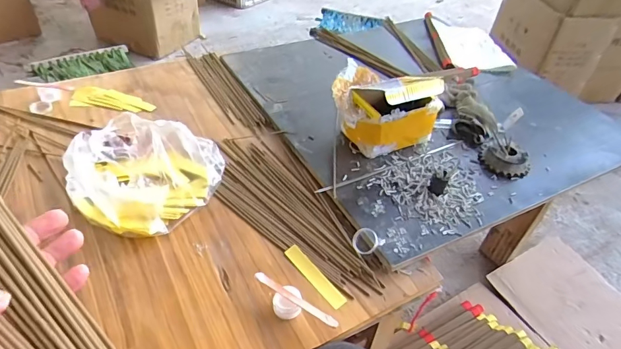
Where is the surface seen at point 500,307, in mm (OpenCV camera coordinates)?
(471, 329, 1022)

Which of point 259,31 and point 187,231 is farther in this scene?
point 259,31

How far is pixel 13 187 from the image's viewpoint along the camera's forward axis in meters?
0.636

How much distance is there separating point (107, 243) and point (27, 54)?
162.2 centimetres

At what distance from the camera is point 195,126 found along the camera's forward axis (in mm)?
807

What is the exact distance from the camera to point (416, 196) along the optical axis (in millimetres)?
672

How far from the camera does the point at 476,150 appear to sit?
791 mm

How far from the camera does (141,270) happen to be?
55.3 cm

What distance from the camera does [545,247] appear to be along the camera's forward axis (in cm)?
115.7

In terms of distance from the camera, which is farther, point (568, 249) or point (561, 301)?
point (568, 249)

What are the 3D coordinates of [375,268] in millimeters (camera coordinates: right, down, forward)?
(93, 134, 584)

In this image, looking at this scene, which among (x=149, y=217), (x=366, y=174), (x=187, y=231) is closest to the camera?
(x=149, y=217)

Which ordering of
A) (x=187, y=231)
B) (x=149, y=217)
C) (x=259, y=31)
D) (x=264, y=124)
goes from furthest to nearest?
(x=259, y=31)
(x=264, y=124)
(x=187, y=231)
(x=149, y=217)

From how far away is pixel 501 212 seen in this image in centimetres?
66.6

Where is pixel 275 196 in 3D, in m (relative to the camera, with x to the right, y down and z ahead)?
(-0.058, 0.036, 0.679)

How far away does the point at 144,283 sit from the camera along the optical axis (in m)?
0.540

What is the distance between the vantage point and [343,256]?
59.2 cm

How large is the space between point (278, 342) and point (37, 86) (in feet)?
2.368

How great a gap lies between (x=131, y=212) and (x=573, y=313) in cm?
106.0

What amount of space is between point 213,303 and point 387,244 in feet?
0.840

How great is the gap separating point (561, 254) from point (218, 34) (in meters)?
1.718

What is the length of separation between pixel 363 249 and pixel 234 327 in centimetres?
21.4

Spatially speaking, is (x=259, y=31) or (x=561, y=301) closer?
(x=561, y=301)
